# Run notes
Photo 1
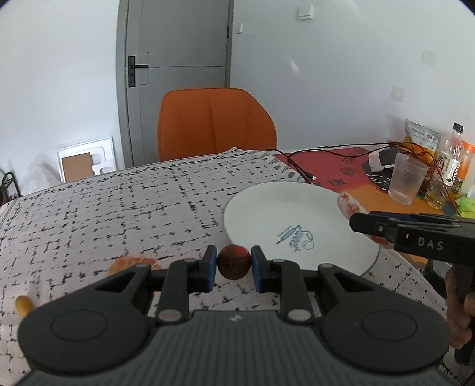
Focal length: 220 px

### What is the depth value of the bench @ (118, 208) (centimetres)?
That's 32.8 cm.

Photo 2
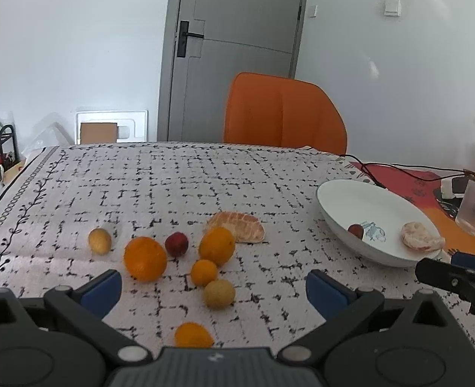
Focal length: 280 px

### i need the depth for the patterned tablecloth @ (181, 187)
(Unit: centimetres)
Around 40.1 cm.

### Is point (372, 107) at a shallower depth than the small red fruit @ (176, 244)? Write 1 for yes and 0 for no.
0

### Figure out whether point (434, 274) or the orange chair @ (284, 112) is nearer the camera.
Closer: point (434, 274)

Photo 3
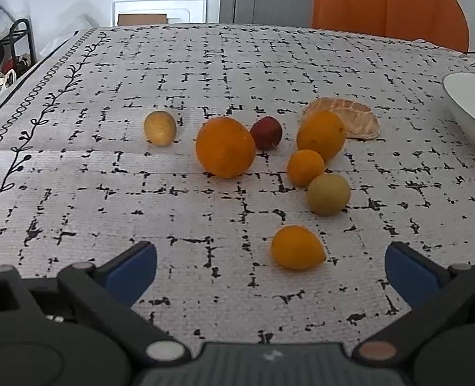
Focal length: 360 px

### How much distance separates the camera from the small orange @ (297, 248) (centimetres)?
Estimated at 18.3 cm.

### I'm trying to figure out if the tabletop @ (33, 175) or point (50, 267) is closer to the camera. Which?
Point (50, 267), it seems.

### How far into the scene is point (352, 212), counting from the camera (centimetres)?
It's about 22.7 cm away.

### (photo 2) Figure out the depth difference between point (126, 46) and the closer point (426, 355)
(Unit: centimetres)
About 137.5 cm further away.

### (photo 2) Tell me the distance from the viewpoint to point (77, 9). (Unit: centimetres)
Its depth is about 120.1 cm.

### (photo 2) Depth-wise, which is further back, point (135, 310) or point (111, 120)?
Point (111, 120).

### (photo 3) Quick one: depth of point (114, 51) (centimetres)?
Somewhere near 42.7 cm.

